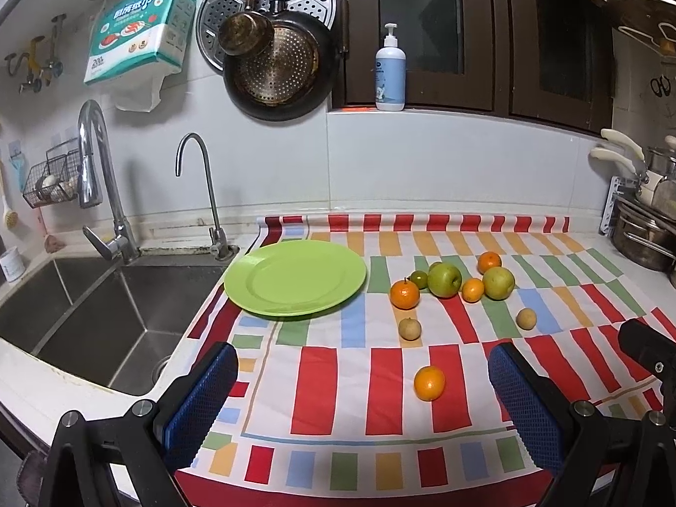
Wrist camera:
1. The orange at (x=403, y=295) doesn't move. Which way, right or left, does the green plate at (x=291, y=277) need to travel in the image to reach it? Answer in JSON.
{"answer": "right"}
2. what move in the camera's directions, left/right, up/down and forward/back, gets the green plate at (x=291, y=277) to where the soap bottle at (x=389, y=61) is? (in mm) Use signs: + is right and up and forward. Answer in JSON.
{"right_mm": 166, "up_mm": 411, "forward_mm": 24}
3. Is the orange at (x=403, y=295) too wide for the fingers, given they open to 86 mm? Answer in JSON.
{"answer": false}
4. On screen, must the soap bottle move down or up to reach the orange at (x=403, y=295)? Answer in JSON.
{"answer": "down"}
